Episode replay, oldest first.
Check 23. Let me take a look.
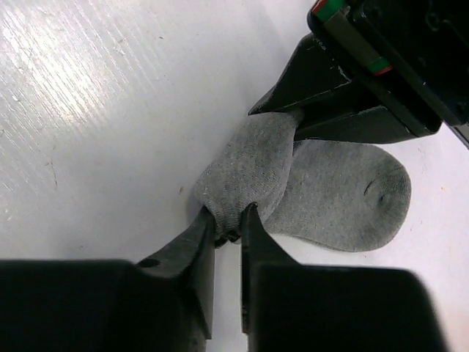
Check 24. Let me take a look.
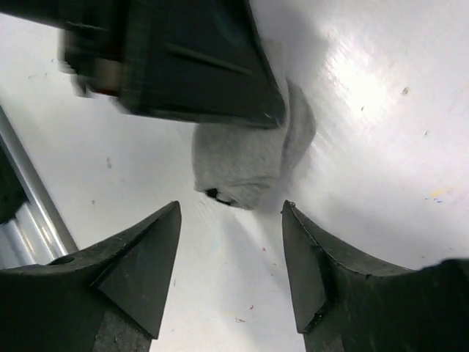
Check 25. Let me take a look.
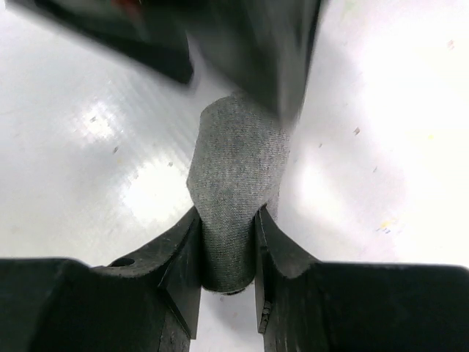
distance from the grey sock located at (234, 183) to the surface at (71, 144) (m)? 0.114
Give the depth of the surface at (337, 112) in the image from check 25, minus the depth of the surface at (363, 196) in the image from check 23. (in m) -0.053
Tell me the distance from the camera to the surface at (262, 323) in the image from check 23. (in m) 0.031
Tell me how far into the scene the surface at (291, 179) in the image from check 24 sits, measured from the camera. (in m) 0.179
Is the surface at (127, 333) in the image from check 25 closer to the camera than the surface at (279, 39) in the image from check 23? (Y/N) Y
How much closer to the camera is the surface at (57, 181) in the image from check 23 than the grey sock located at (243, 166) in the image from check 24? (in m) 0.028
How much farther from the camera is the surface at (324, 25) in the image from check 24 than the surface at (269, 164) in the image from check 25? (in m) 0.039
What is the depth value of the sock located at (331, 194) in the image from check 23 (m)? 0.206
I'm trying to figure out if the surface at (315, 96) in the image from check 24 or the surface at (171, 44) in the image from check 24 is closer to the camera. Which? surface at (171, 44) in the image from check 24
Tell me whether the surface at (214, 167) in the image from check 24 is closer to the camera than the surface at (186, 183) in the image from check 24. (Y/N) Y
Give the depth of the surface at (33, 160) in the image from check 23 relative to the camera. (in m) 0.119
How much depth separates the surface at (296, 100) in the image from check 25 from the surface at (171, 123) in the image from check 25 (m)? 0.052
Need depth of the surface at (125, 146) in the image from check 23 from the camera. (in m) 0.138
